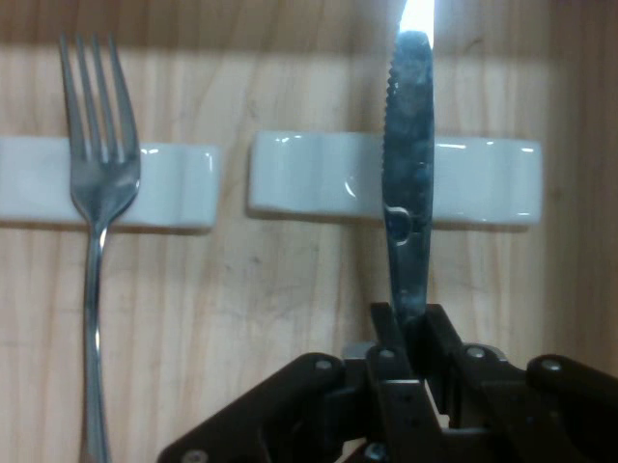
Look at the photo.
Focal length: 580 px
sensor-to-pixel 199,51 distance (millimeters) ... 244
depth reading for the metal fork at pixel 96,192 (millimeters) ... 230
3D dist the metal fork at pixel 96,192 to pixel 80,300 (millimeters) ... 46
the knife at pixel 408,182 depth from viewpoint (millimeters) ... 178
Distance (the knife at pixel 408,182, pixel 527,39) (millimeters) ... 107
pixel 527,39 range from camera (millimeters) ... 241
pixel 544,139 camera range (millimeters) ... 239
